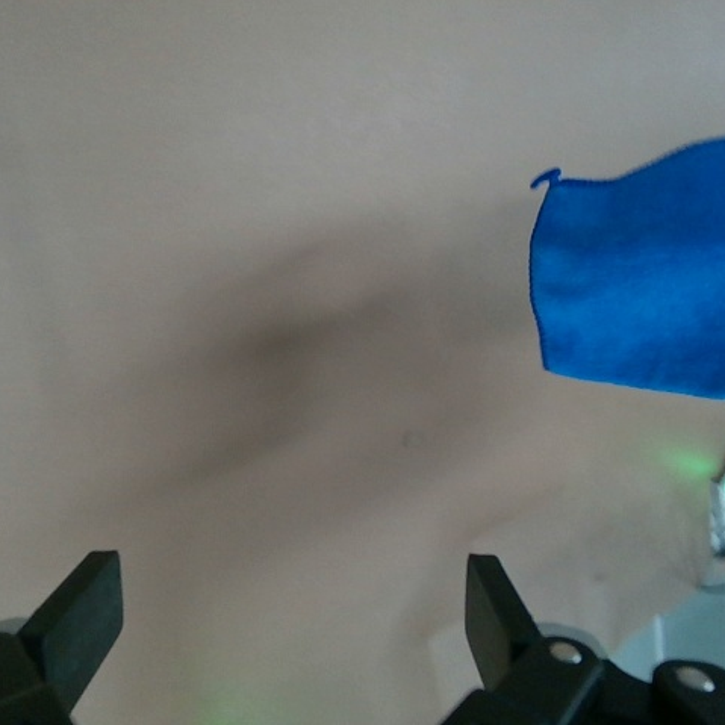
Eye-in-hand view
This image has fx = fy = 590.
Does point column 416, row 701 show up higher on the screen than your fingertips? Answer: No.
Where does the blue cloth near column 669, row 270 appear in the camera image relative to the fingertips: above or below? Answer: In the camera image, the blue cloth near column 669, row 270 is above the fingertips.
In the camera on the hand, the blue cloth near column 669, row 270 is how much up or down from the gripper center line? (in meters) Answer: The blue cloth near column 669, row 270 is 0.100 m up.
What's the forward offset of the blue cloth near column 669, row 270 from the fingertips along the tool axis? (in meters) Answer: 0.140 m from the fingertips.
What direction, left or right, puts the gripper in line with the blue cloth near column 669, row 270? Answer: It's right for the blue cloth near column 669, row 270.
